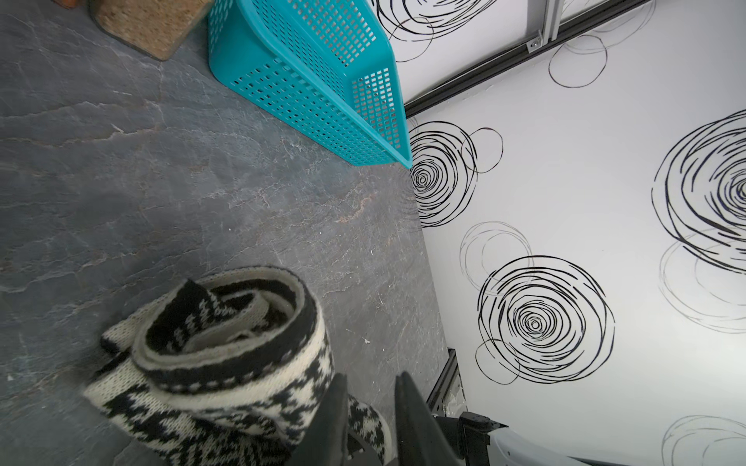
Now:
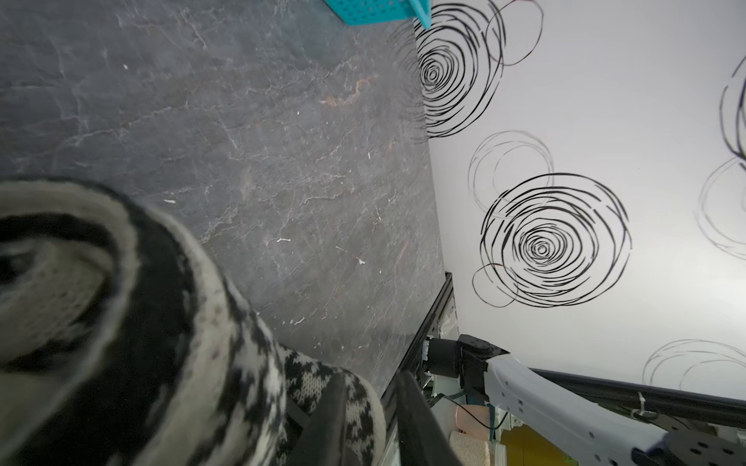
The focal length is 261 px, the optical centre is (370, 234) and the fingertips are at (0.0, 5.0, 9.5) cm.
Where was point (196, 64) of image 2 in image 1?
[263, 218]
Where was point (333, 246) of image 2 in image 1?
[344, 329]
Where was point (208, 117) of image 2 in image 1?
[267, 248]
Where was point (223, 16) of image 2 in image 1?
[279, 185]
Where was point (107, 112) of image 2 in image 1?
[219, 256]
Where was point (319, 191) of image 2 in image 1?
[334, 286]
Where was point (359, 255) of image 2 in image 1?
[365, 335]
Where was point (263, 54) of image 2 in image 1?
[300, 201]
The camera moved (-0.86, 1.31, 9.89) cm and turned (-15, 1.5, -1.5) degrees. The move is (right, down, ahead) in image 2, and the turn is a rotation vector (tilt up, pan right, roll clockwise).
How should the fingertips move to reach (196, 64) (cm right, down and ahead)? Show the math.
Match in image 1: (263, 218)
Lens distortion: small, but non-square pixels can throw off triangulation
Depth ≈ 17.7 cm
Right of the camera ≈ -11.9 cm
Down from the camera ≈ -10.9 cm
From the fingertips = (right, down, depth) − fingertips = (-11.9, -10.9, 17.7) − (0.0, 5.0, 9.5) = (-11.9, -15.9, 8.2) cm
Between the fingers? no
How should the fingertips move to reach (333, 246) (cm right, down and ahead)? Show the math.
Match in image 1: (344, 329)
Lens distortion: small, but non-square pixels can throw off triangulation
Depth ≈ 30.0 cm
Right of the camera = (x − centre x) × depth ÷ focal length = (333 − 370) × 30.0 ÷ 261 = -4.3 cm
Down from the camera = (y − centre y) × depth ÷ focal length = (246 − 234) × 30.0 ÷ 261 = 1.4 cm
From the fingertips = (right, down, depth) − fingertips = (-4.3, 1.4, 30.0) − (0.0, 5.0, 9.5) = (-4.3, -3.6, 20.5) cm
Between the fingers? no
